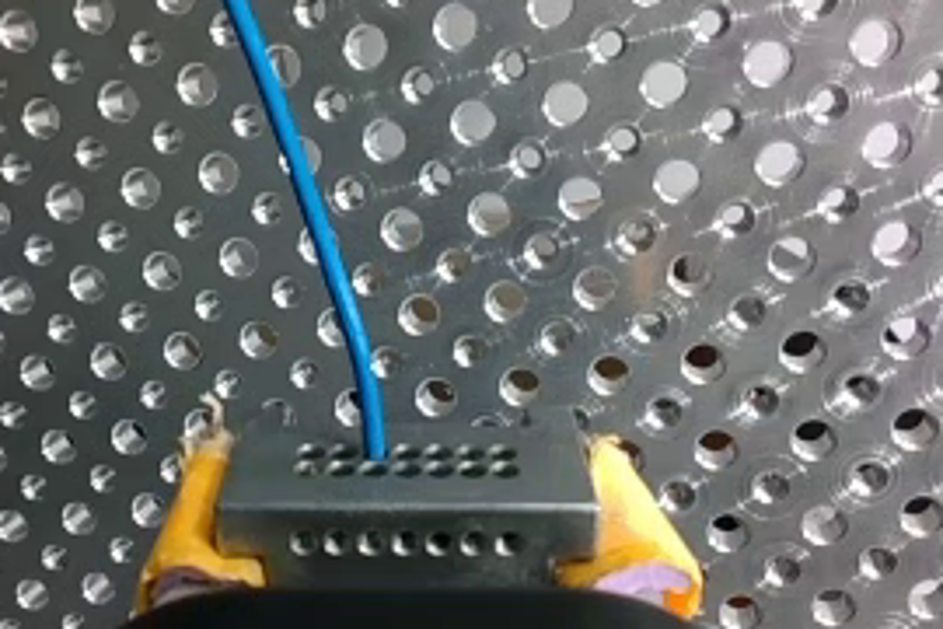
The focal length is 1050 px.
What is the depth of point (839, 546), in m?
0.233
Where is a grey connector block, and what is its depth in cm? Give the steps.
Pixel: (459, 515)
Edges: (221, 508), (594, 500)
Size in the image = sqrt((594 - 221)**2 + (508 - 500)**2) = 373 px
Actual size ~ 4.0 cm
Distance = focal length * actual size / size in the image = 1050 * 4.0 / 373 = 11.3 cm
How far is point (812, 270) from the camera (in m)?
0.219
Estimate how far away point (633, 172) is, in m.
0.222
